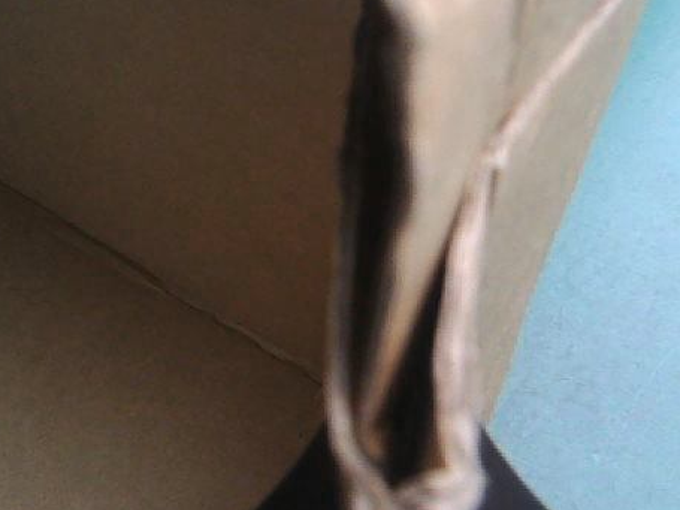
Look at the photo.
Euclidean distance the surface at [124, 359] to the surface at [53, 374] - 0.023 m
line length the surface at [12, 374] to the surface at [613, 455] - 0.201 m
more distant of the surface at [664, 129] / the surface at [546, 338] - The surface at [664, 129]
depth to the surface at [665, 6] - 0.369 m
